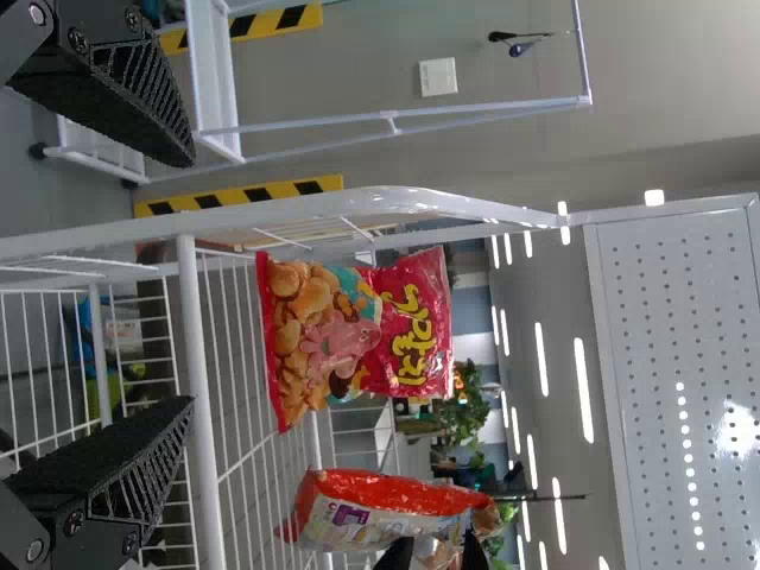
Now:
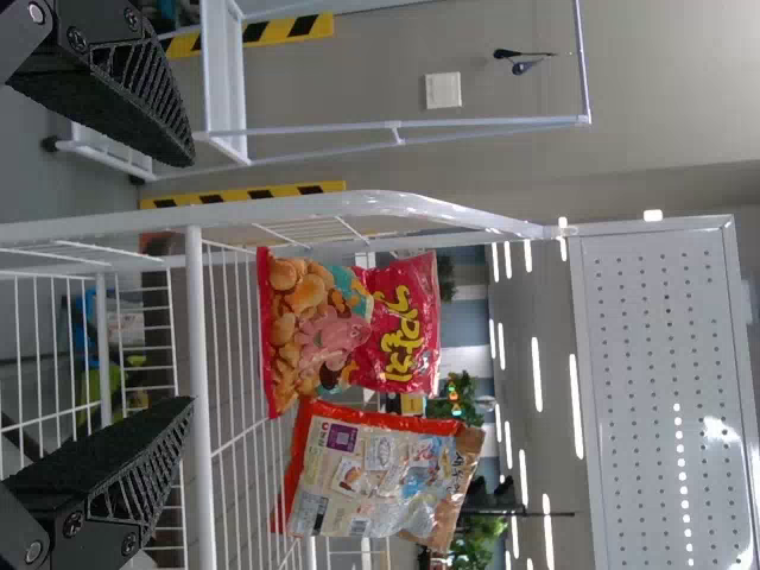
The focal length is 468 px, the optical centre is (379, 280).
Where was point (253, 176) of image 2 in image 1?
[246, 174]
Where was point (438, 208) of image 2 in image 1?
[449, 202]
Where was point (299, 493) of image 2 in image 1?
[314, 507]
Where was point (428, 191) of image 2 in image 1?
[430, 183]
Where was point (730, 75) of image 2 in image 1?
[733, 47]
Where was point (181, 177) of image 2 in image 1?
[173, 179]
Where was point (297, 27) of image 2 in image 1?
[285, 19]
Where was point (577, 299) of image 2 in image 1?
[595, 290]
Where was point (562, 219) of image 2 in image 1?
[561, 203]
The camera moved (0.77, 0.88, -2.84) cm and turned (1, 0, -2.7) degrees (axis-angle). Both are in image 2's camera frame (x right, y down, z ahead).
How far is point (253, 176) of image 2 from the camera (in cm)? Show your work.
Match in image 1: (246, 174)
Lens distortion: small
With the camera's turn undone = (246, 174) rotated by (-1, 0, 2.7) degrees = (251, 176)
Parallax in x = 251 - 253 = -2 px, too small to triangulate
Depth by eye ~ 167.8 cm
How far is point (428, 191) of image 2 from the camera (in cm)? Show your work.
Match in image 1: (430, 183)
Lens distortion: small
With the camera's turn undone = (430, 183) rotated by (-1, 0, 2.7) degrees = (434, 194)
Parallax in x = 434 - 428 = 6 px, too small to triangulate
Depth by eye ~ 159.5 cm
